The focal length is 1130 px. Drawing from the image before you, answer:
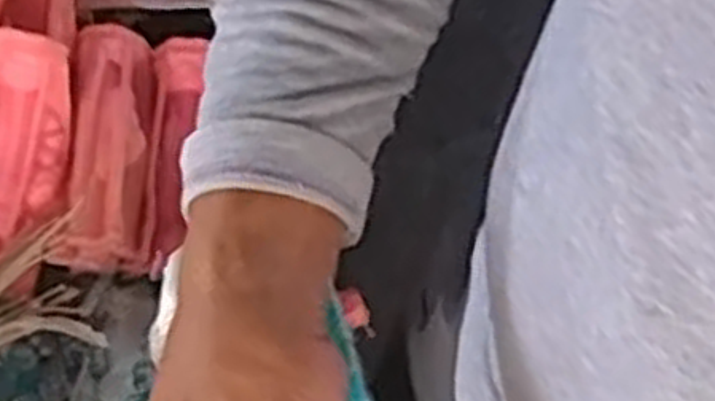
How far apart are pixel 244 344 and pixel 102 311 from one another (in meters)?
0.34

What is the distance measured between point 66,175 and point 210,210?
1.012 feet

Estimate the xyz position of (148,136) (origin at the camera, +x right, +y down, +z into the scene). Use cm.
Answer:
(-12.7, -3.9, 67.3)

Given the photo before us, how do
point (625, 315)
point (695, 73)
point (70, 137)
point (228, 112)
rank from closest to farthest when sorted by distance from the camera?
1. point (695, 73)
2. point (625, 315)
3. point (228, 112)
4. point (70, 137)

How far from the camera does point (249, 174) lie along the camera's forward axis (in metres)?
0.37

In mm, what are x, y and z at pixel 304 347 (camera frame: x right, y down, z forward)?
(-17, 46, 353)

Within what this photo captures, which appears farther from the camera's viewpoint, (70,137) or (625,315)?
(70,137)

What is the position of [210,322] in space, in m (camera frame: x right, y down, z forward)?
(-0.046, 0.038, 0.348)

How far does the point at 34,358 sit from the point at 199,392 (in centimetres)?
33.6

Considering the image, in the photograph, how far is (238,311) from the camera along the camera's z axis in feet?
1.14

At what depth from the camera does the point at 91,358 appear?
0.64 metres

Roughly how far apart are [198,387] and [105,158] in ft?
1.14

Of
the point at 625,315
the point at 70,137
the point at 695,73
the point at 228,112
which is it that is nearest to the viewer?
the point at 695,73

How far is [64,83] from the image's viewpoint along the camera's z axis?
0.66 metres

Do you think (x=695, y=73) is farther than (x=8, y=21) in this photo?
No

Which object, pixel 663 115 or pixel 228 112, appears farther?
pixel 228 112

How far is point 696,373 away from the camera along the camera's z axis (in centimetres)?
29.7

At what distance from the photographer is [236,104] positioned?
38.3cm

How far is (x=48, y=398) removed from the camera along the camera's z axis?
0.62 m

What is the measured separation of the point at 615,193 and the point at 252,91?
5.40 inches

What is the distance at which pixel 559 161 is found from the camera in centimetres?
33.9

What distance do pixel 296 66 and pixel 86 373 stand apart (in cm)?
31.4

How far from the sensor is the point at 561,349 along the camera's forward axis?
344mm
